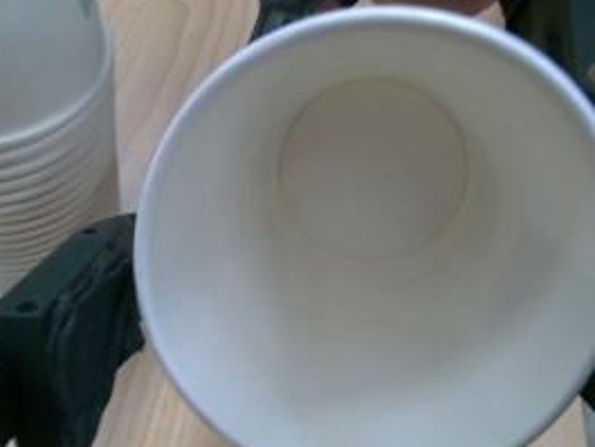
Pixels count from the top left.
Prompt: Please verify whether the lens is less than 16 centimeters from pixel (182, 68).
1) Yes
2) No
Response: 2)

